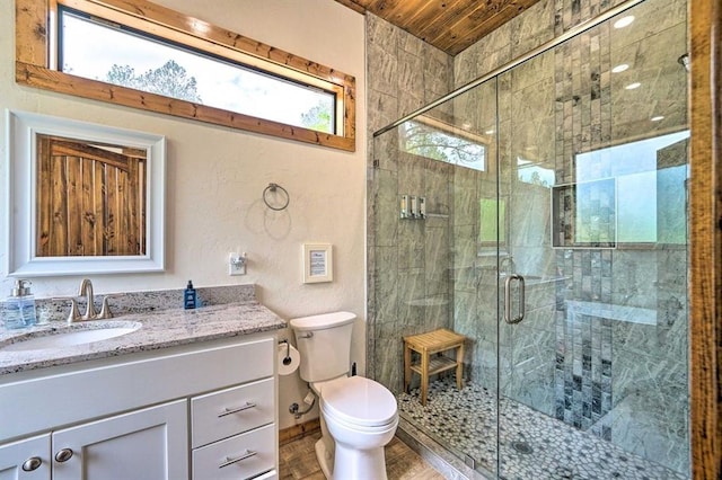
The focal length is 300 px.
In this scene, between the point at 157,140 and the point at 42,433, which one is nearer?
the point at 42,433

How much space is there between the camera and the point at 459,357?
7.89 ft

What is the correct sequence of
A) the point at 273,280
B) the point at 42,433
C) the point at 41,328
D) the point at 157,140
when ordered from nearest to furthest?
the point at 42,433
the point at 41,328
the point at 157,140
the point at 273,280

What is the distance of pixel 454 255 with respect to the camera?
254 cm

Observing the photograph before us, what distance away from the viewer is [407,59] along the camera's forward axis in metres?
2.43

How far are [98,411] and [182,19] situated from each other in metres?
1.81

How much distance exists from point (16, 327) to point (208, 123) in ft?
3.95

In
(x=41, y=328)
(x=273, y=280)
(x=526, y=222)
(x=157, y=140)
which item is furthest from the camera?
(x=526, y=222)

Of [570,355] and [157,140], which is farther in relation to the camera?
[570,355]

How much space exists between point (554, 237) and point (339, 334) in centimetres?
159

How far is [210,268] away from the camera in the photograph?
5.42 ft

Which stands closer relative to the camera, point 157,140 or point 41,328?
point 41,328

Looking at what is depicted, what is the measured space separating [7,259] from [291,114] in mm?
1524

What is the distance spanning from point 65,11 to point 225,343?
1675mm

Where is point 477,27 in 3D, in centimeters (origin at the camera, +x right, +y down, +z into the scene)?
(91, -166, 238)

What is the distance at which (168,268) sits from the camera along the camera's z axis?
155 centimetres

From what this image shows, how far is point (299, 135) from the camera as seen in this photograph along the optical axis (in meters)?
1.93

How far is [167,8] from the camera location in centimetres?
155

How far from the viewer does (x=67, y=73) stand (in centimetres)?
135

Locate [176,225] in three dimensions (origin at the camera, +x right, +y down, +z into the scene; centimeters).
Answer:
(-95, -7, 157)

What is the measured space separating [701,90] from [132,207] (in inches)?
73.7

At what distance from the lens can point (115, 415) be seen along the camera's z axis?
1023 millimetres

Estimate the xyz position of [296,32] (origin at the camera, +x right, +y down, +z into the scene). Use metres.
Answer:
(-0.41, -1.32, 1.93)
